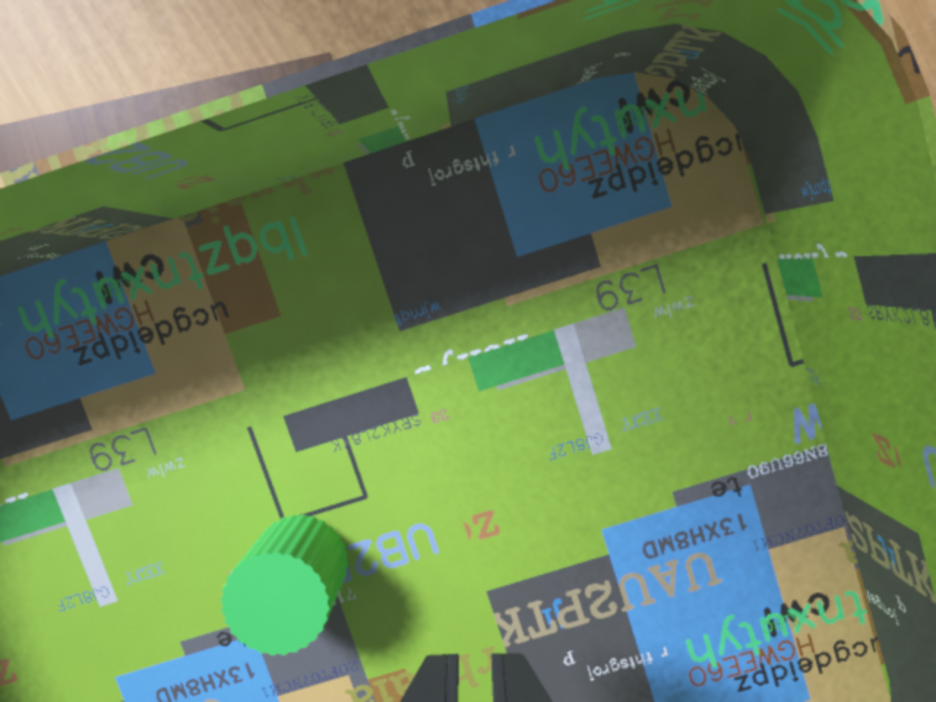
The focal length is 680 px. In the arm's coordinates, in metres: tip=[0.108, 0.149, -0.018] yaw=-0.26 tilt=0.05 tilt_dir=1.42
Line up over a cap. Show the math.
Cap: pixel (285, 585)
Where the gripper would land: (474, 550)
Gap right in the picture ≈ -0.047 m
Gap up in the picture ≈ 0.003 m
Picture right, in the arm's axes = (cos(yaw), sin(yaw)) = (cos(-0.26), sin(-0.26)) = (0.966, -0.257)
Picture up, in the arm's axes = (-sin(yaw), cos(yaw)) = (0.257, 0.966)
Move = gap right × picture right + gap up × picture up = -0.047 × (0.966, -0.257) + 0.003 × (0.257, 0.966) = (-0.045, 0.015) m
Goal = tip + move = (0.108, 0.149) + (-0.045, 0.015) = (0.063, 0.164) m
Distance to move = √((-0.045)² + 0.015²) = 0.047 m
Lined up before the move (within 0.02 m)? 0.047 ≥ 0.02, so no
